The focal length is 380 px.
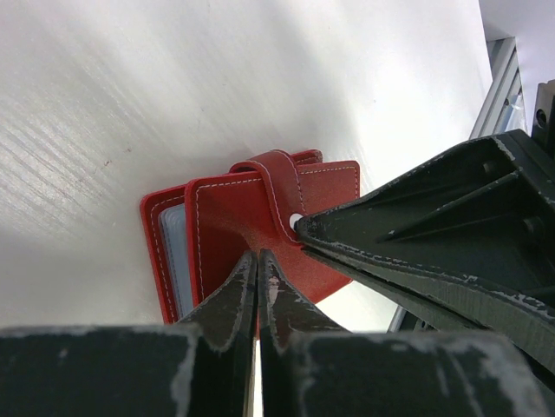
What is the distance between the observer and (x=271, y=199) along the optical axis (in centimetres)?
15.0

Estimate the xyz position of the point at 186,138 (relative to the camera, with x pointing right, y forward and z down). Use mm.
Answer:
(-35, 145, -27)

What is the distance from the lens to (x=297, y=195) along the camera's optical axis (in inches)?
6.45

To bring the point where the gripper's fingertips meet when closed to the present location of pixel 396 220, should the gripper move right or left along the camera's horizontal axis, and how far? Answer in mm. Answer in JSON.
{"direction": "right", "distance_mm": 52}

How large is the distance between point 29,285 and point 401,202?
0.429 feet

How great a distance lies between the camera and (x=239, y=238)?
14.0cm

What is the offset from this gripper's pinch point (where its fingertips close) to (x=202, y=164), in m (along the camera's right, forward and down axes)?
(-0.022, 0.002, -0.037)

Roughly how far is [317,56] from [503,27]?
1.201 feet

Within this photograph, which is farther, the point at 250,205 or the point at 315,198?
the point at 315,198

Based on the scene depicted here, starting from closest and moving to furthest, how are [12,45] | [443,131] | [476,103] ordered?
[12,45] → [443,131] → [476,103]

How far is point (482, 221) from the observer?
126mm

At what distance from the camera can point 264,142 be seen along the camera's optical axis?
0.175 m

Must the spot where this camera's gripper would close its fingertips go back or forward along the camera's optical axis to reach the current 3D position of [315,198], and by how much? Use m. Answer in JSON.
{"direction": "forward", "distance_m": 0.026}

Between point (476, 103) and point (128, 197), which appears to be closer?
point (128, 197)

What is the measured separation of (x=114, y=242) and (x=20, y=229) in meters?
0.029

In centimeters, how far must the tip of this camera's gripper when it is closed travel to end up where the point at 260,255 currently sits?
2.1

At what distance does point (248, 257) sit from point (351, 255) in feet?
0.121

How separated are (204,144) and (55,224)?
63 mm

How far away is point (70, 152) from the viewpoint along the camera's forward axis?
115 millimetres

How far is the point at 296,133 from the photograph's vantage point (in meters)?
0.190

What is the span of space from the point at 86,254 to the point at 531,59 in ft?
1.770

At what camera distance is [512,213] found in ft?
0.407

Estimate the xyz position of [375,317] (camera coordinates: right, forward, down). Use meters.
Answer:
(0.069, 0.270, 0.078)

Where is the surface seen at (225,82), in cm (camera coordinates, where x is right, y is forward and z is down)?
(-2.2, 15.5, -5.3)

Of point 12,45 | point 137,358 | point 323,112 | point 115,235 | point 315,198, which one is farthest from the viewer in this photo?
point 323,112

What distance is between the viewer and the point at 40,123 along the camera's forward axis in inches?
4.23
